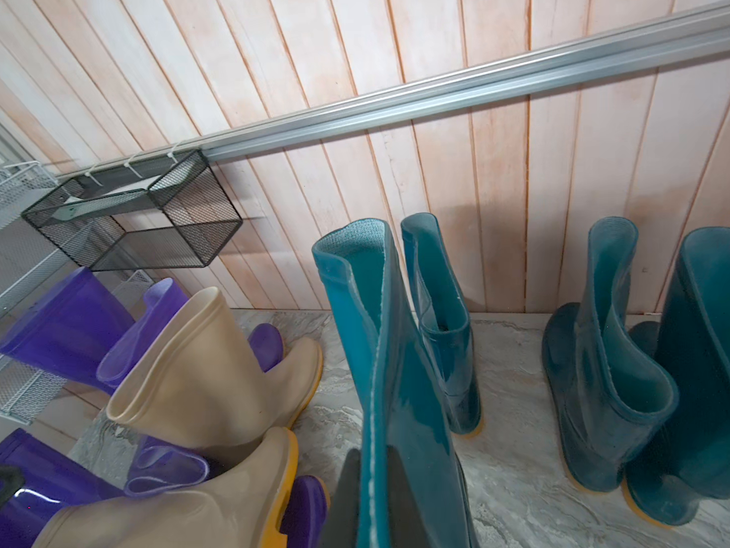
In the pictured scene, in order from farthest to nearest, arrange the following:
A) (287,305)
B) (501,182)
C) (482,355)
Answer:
(287,305) → (482,355) → (501,182)

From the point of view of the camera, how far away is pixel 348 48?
0.417 meters

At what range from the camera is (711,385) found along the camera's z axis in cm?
20.7

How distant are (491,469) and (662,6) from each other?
499 mm

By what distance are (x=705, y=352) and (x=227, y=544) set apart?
1.375 feet

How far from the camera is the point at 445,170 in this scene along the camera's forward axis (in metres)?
0.473

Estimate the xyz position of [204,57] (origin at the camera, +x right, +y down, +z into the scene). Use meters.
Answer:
(-0.230, -0.290, 0.488)

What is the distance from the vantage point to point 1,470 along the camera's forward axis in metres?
0.302

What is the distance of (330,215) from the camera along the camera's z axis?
60.0 cm

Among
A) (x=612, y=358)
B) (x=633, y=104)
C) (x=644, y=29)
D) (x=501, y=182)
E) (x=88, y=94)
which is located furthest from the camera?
(x=88, y=94)

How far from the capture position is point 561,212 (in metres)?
0.453

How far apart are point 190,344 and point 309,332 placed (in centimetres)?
32.1

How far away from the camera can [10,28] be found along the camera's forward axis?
1.844 ft

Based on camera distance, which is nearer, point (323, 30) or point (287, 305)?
point (323, 30)

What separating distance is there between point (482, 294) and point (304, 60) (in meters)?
0.440

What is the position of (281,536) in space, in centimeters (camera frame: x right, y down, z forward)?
(-8.4, 25.0, 33.9)

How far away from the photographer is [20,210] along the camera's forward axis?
63.6 centimetres

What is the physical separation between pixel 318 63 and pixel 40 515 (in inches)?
24.48

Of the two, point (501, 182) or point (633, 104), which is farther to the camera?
point (501, 182)

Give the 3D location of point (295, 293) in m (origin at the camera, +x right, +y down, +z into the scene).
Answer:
(-0.160, 0.041, 0.769)

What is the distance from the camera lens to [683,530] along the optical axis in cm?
34.1

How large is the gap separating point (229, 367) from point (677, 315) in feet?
1.561

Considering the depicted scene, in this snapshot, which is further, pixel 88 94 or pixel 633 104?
pixel 88 94
